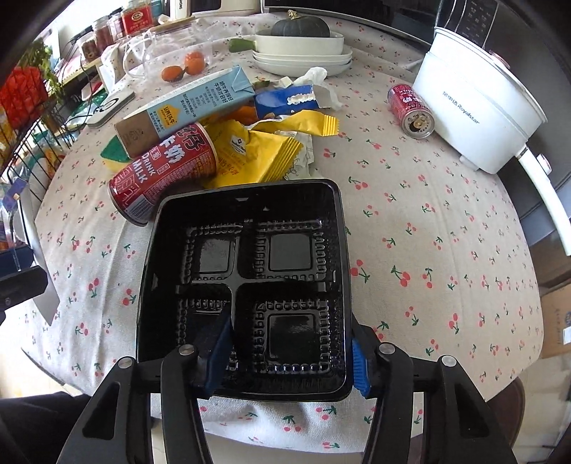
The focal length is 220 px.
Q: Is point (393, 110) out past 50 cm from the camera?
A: No.
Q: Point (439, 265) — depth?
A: Roughly 15.3 cm.
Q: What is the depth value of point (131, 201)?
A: Roughly 12.1 cm.
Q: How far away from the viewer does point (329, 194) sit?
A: Roughly 11.7 cm.
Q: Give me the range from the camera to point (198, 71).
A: Roughly 27.0 cm.
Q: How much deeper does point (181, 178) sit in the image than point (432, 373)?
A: Roughly 7.3 cm.
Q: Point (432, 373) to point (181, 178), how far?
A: Roughly 17.6 cm.
